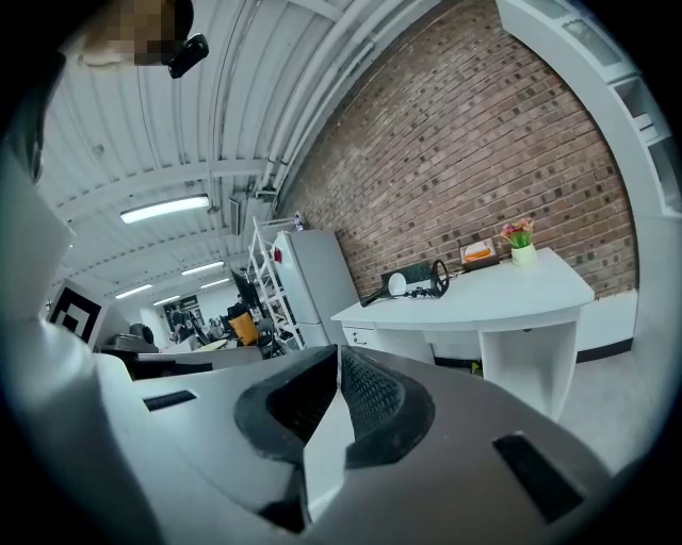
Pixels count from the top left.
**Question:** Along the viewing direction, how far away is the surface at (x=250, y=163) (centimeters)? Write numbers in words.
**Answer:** One hundred seventy centimetres

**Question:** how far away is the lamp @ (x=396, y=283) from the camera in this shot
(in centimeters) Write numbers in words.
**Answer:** Ninety centimetres

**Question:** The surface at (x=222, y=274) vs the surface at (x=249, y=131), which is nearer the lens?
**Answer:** The surface at (x=249, y=131)

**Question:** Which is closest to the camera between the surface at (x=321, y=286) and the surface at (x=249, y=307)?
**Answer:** The surface at (x=321, y=286)

